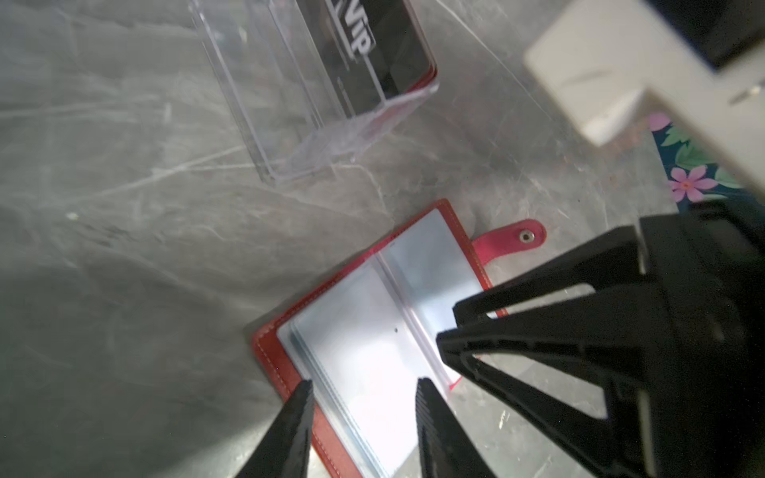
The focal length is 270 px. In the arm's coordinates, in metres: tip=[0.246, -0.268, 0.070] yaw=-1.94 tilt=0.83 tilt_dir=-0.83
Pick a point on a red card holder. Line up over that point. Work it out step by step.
Red card holder: pixel (500, 241)
Spot straight below the gripper: (318, 367)
Offset right in the image ~ 0.128 m
Offset up in the image ~ 0.074 m
Image right, in the arm's axes = (cos(yaw), sin(yaw)) = (cos(-1.94), sin(-1.94)) = (-0.361, -0.933)
Image up, in the arm's axes = (-sin(yaw), cos(yaw)) = (0.933, -0.361)
Move = offset right * image right + offset up * image up = 0.128 * (-0.361, -0.933) + 0.074 * (0.933, -0.361) = (0.023, -0.146) m
New position = tip + move = (0.246, -0.268) + (0.023, -0.146) = (0.269, -0.414) m
Length of the move = sqrt(0.023**2 + (-0.146)**2) = 0.148 m
Lined up before moving (within 0.02 m)? 0.148 >= 0.02, so no
